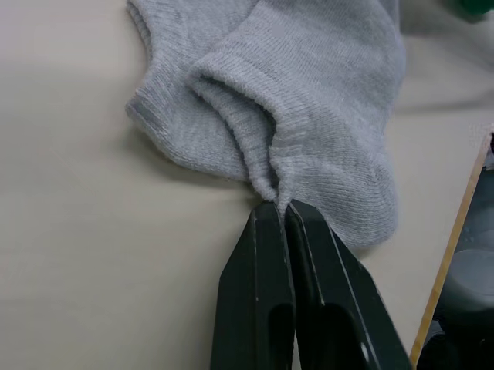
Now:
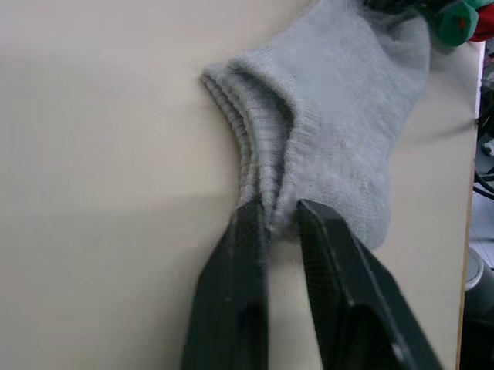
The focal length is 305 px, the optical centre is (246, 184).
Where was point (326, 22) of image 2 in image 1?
out of view
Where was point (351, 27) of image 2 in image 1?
out of view
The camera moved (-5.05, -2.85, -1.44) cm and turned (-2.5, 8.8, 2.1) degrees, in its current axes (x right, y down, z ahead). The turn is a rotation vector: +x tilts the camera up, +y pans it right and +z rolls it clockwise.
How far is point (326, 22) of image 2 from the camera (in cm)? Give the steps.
Match in image 1: out of view, so can't triangulate
Depth by eye ≈ 16.7 cm
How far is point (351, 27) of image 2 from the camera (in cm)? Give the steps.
Match in image 1: out of view, so can't triangulate
Depth by eye ≈ 17.9 cm
